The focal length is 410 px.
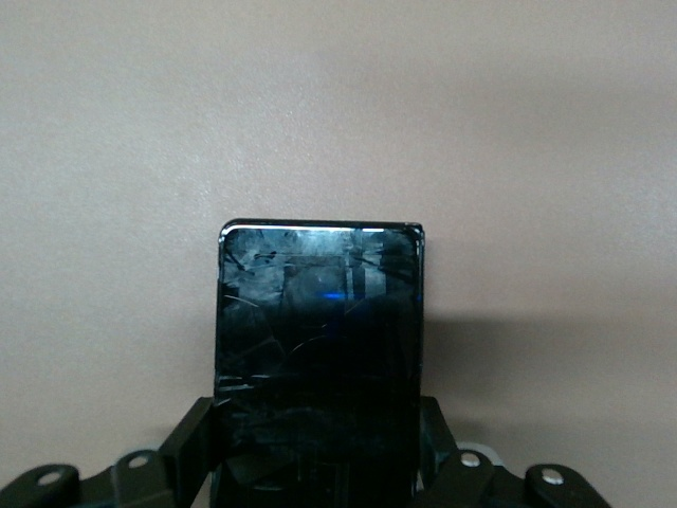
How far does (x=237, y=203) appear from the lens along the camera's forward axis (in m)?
0.161

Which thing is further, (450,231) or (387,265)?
(450,231)

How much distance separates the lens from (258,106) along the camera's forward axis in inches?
6.40

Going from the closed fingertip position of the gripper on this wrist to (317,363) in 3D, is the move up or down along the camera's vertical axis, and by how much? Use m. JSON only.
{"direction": "up", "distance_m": 0.028}

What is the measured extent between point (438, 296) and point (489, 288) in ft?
0.069

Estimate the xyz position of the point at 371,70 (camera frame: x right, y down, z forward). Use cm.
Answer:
(1.2, -7.6, 16.5)

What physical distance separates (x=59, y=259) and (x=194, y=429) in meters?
0.087

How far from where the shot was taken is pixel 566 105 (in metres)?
0.168

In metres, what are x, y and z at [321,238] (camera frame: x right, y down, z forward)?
(-0.007, -0.007, 0.137)

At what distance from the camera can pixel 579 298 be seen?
0.166 m

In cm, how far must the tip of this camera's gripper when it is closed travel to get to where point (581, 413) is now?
10.7

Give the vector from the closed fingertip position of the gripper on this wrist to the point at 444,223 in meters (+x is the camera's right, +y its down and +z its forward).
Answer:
(0.052, -0.076, 0.000)

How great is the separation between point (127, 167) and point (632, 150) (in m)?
0.205

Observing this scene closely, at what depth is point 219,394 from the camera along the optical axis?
0.135 metres

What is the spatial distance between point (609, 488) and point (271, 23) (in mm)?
232

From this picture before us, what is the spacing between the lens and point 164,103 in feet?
0.528

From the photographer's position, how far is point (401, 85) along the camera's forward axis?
6.50 inches

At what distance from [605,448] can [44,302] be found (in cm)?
23.0

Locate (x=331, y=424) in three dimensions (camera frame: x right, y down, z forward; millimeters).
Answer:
(-3, 54, 134)

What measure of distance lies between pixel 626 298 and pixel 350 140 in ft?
0.427

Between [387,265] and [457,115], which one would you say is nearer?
[387,265]

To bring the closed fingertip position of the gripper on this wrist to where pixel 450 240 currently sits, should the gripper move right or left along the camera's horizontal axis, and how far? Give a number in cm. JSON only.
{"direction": "right", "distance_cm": 5.4}

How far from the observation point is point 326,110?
0.537ft

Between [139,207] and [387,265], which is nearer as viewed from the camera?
[387,265]

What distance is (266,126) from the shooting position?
0.533ft
